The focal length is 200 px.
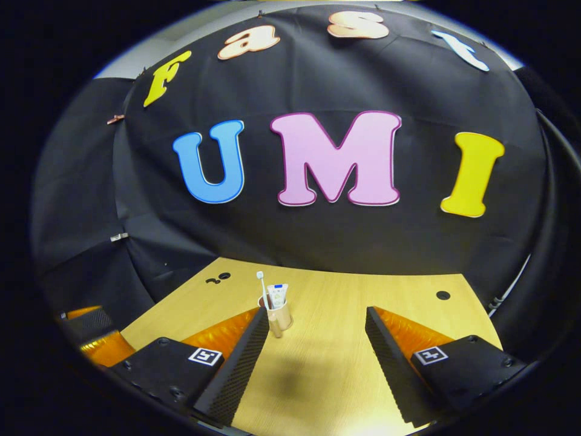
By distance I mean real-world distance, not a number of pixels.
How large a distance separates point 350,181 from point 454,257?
509 mm

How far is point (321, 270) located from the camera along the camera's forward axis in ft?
2.472

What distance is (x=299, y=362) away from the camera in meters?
0.342

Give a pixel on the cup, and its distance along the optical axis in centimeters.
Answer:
[278, 316], 43.8 centimeters

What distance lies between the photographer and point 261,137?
538mm

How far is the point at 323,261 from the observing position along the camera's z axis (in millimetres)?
714

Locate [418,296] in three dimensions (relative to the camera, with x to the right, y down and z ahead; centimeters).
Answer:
(42.2, 30.2, 50.0)

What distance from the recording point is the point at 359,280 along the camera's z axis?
65.9 centimetres

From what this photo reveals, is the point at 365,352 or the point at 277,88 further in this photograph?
the point at 277,88

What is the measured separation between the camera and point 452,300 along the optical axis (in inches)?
16.71

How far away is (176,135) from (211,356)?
77.9 cm

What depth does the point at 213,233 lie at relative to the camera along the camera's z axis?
2.595ft

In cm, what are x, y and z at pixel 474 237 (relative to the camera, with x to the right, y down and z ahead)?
(63.2, 7.3, 44.4)

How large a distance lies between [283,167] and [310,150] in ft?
0.328

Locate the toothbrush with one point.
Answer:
(261, 277)

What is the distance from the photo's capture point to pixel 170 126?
572 mm

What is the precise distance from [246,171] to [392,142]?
452 millimetres

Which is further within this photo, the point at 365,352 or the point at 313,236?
the point at 313,236

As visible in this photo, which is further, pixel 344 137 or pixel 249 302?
pixel 249 302
